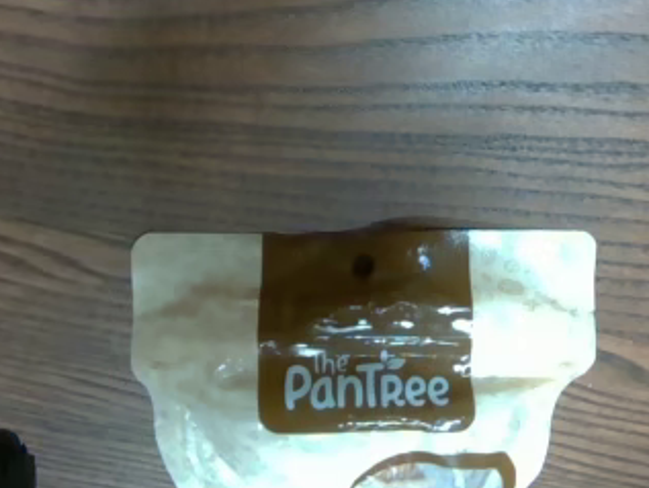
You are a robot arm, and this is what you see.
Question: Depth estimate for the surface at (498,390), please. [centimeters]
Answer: 21.5 cm.

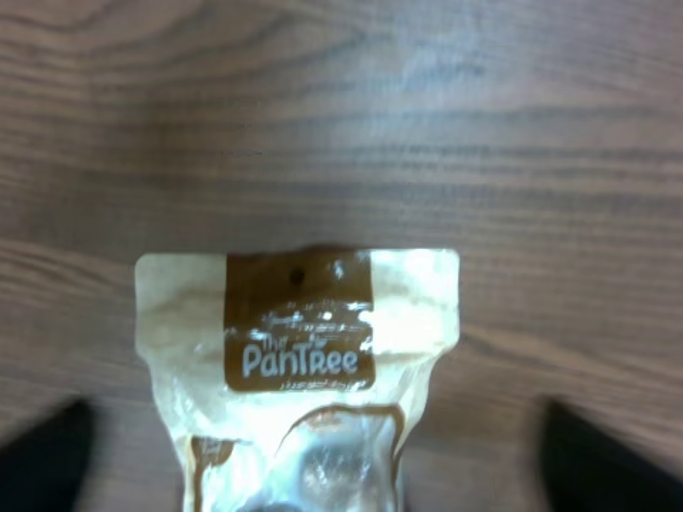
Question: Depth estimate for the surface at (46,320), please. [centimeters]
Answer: 22.2 cm.

